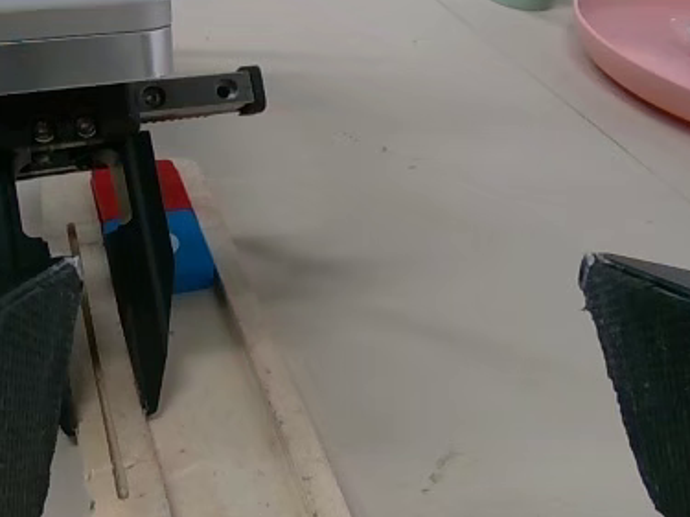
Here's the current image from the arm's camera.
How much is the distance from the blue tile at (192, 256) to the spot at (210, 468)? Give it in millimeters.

72 millimeters

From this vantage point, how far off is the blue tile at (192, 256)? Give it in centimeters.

23.3 centimeters

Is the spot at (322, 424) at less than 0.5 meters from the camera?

yep

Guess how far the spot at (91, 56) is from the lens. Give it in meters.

0.130 meters

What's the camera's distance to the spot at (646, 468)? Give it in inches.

3.6 inches

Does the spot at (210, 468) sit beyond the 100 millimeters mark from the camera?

yep

